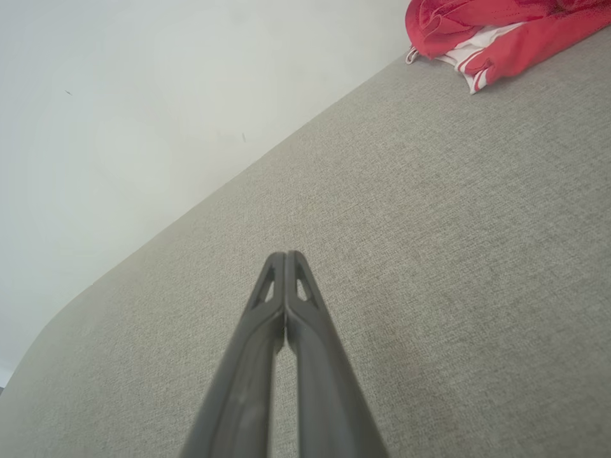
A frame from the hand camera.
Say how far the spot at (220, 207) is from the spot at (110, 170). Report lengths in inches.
15.0 inches
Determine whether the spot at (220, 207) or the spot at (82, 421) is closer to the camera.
the spot at (82, 421)
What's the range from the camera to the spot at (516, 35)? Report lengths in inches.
8.9 inches
